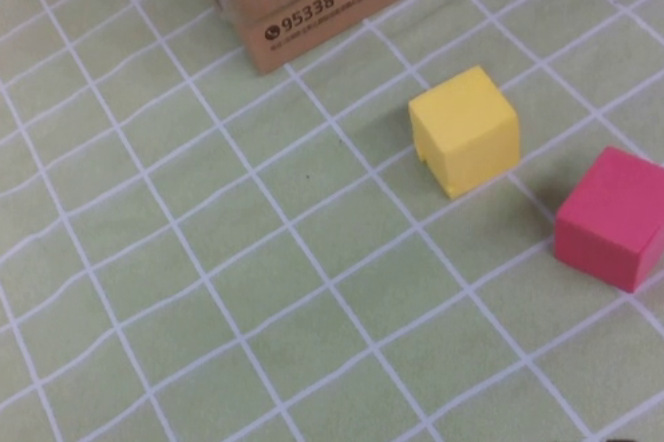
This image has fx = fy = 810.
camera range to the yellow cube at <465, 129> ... 34.2 centimetres
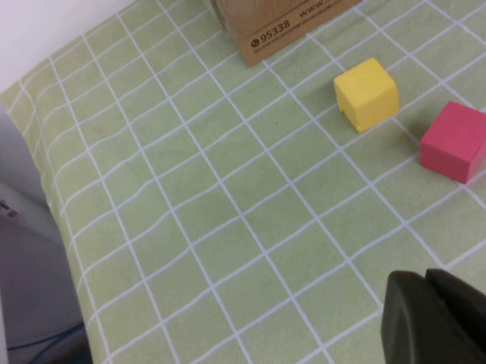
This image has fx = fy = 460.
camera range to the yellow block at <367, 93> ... 34.2 centimetres
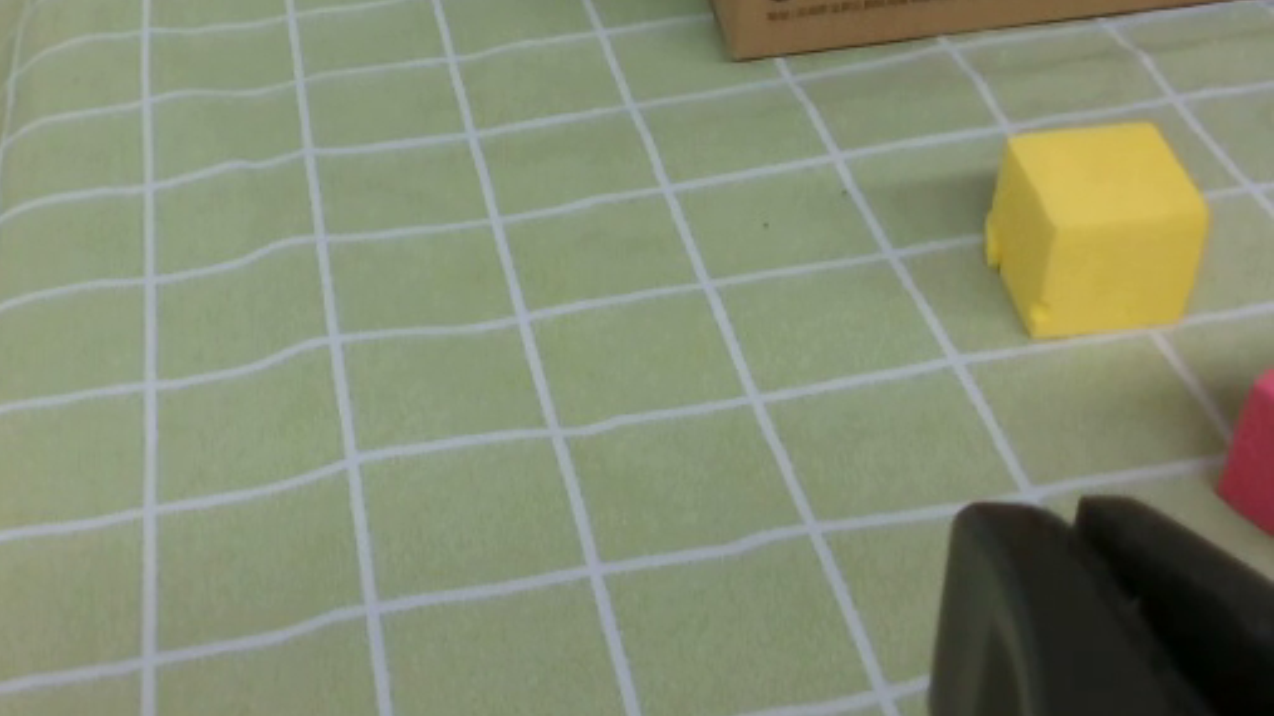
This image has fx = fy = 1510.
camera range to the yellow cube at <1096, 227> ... 33.8 centimetres
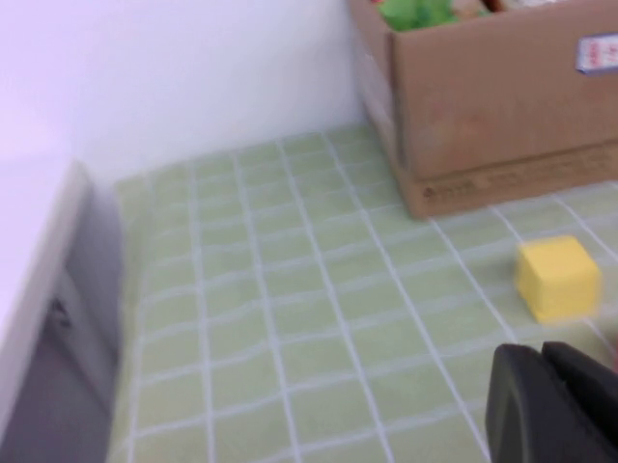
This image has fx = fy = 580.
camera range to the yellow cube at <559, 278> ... 34.4 centimetres
